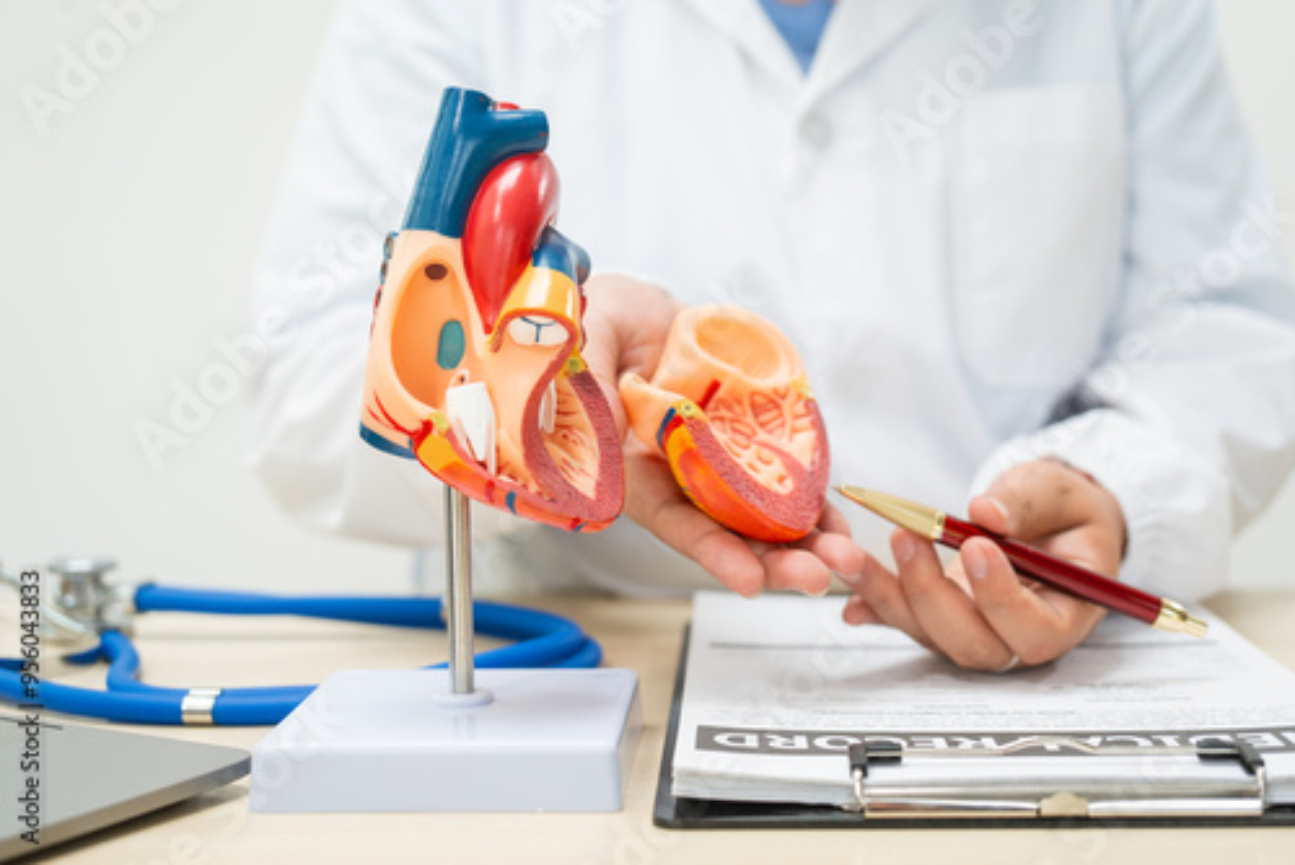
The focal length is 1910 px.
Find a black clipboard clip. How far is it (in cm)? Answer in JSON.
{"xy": [1060, 783], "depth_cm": 53.5}
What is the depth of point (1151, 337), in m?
0.909
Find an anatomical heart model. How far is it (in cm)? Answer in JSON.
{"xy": [490, 327], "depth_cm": 56.7}
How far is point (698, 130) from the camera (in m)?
0.919
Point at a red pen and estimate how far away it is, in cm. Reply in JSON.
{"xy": [1032, 563], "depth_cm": 66.9}
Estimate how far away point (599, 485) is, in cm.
57.6
